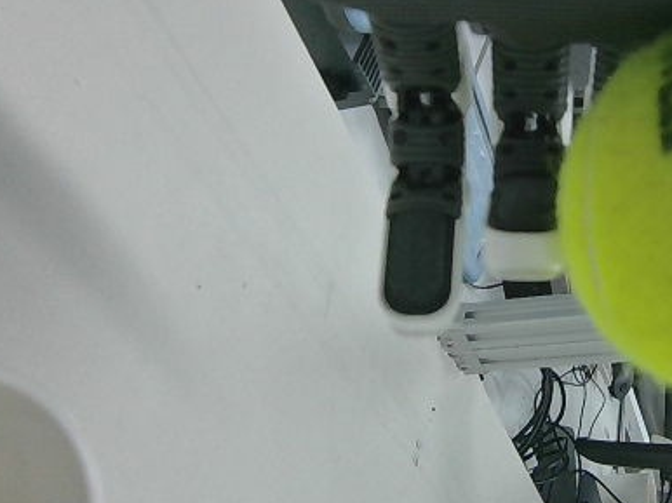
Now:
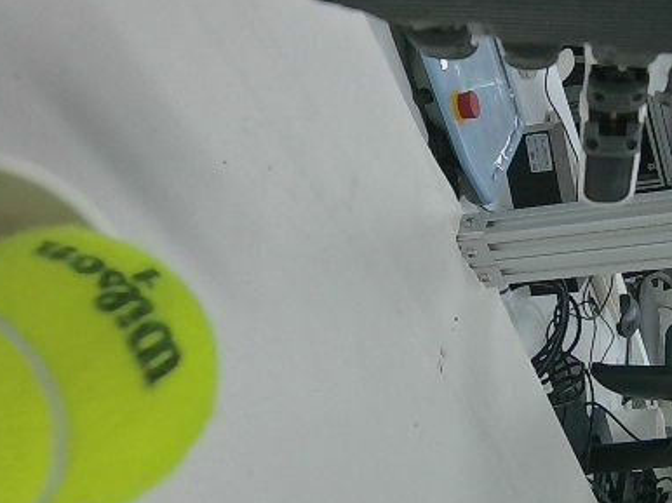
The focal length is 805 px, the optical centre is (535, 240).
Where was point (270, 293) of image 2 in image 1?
[240, 410]
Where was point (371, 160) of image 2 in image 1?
[348, 262]
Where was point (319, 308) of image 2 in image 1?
[290, 418]
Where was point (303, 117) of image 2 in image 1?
[279, 230]
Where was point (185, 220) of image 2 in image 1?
[155, 349]
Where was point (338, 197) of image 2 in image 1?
[313, 304]
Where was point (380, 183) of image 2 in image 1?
[357, 283]
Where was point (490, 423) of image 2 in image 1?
out of view
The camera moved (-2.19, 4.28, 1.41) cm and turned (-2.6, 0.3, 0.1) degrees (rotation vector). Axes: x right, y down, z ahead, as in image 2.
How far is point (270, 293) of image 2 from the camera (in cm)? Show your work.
Match in image 1: (240, 410)
Lens distortion: small
Corrected for the turn = (240, 410) rotated by (2.6, -0.3, -0.1) degrees = (238, 373)
Shift in y = 373 - 293 = 80 px
Pixels from centre = 373 - 240 = 133 px
Depth = (focal length · move down - pixels from centre · move ahead) / shift = (805 · 4.28 - 133 · 1.41) / 80 = (3445.4 - 187.53) / 80 = 3257.87 / 80 = 40.7 cm
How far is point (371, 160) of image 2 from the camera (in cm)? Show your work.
Match in image 1: (348, 262)
Lens distortion: small
Corrected for the turn = (348, 262) rotated by (2.6, -0.3, -0.1) degrees = (344, 226)
Shift in y = 226 - 160 = 66 px
Pixels from centre = 226 - 240 = -14 px
Depth = (focal length · move down - pixels from centre · move ahead) / shift = (805 · 4.28 - (-14) · 1.41) / 66 = (3445.4 - (-19.74)) / 66 = 3465.14 / 66 = 52.5 cm
